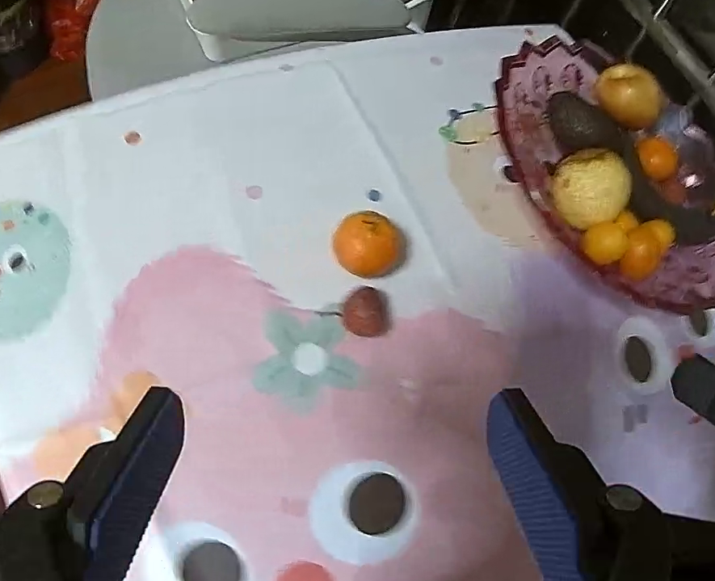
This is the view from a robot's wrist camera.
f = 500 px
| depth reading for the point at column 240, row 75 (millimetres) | 400 |
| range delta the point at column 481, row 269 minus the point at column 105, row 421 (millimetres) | 90 |
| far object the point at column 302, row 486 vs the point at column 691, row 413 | point at column 691, row 413 |
